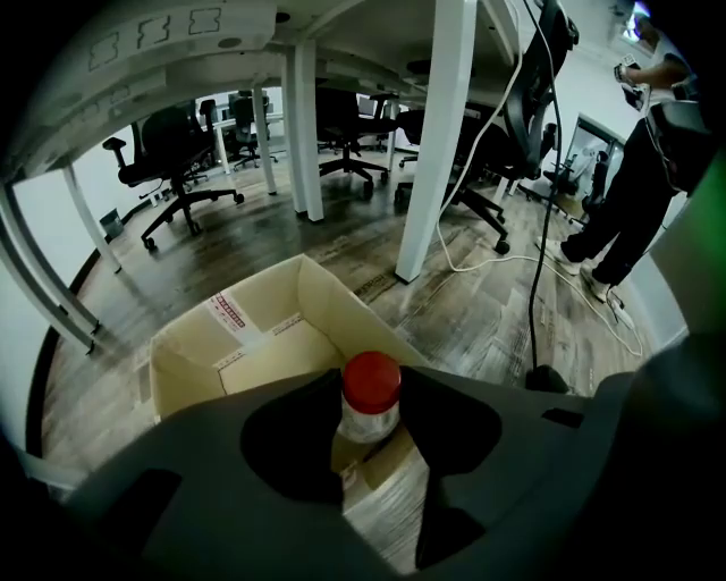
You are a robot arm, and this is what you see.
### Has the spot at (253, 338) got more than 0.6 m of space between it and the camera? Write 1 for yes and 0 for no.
0

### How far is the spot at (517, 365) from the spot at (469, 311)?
18.3 cm

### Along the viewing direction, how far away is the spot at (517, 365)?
30.4 cm

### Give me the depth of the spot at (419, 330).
37.0 cm

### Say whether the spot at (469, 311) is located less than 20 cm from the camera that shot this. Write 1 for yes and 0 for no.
0

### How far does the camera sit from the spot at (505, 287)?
47.7 cm

